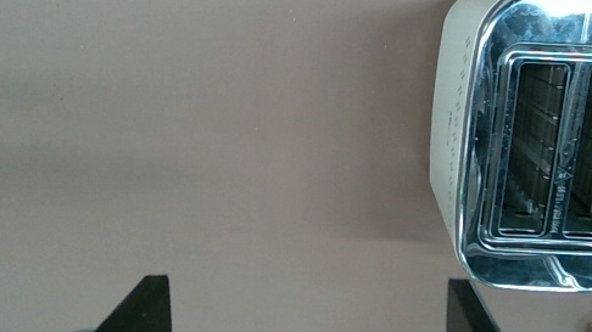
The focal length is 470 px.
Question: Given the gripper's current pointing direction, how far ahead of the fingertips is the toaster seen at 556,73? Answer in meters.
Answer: approx. 0.204 meters

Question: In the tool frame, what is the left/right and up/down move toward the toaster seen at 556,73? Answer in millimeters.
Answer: right: 175 millimeters, up: 70 millimeters

